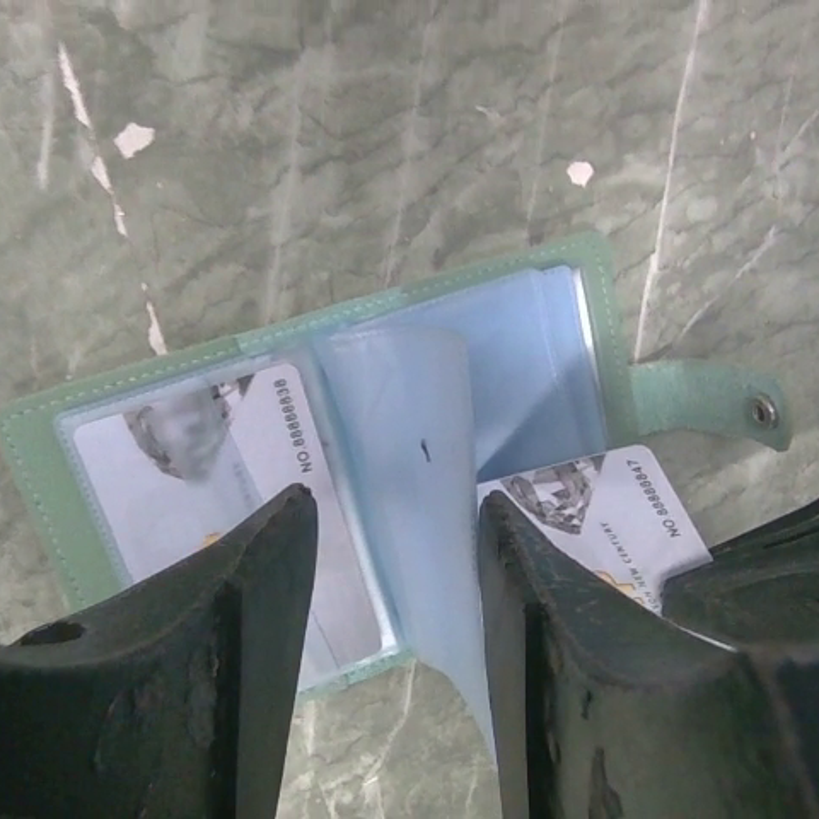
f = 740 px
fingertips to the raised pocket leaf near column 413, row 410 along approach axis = 35 millimeters
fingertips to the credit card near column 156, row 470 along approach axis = 25 millimeters
